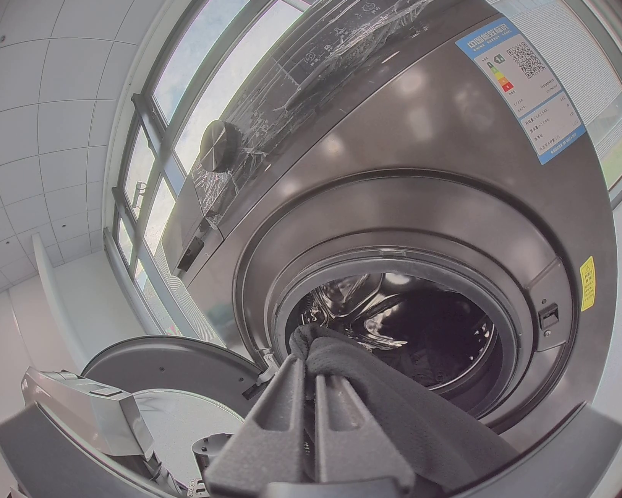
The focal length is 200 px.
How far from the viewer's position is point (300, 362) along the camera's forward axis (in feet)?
0.254

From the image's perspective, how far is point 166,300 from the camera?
2.010 m

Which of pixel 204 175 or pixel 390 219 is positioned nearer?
pixel 390 219

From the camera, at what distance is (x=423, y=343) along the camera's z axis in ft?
1.278

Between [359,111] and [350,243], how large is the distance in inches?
4.54

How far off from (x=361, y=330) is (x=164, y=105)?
2285 millimetres

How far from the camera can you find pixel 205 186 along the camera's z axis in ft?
0.758

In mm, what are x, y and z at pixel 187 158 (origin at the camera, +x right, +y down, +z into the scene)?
(-984, -724, 1342)

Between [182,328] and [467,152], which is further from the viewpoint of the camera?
[182,328]

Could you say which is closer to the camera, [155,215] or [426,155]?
[426,155]

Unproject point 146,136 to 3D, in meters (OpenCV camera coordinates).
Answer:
(-1.514, -1.052, 1.347)

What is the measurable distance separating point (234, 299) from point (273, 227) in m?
0.148

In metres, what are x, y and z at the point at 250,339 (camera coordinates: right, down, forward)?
(-0.106, 0.161, 0.324)

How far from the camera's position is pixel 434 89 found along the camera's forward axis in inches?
4.19

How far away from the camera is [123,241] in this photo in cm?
238.3

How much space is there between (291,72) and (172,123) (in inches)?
72.38

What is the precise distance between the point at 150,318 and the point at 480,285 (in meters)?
3.671

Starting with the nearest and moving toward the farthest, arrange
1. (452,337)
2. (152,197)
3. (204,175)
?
(204,175), (452,337), (152,197)

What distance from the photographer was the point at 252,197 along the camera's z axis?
20.6 cm

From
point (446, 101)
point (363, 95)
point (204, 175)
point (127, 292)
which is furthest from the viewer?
point (127, 292)

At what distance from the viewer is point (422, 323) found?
480 mm

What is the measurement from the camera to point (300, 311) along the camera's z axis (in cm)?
30.8

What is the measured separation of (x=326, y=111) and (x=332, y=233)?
4.36 inches
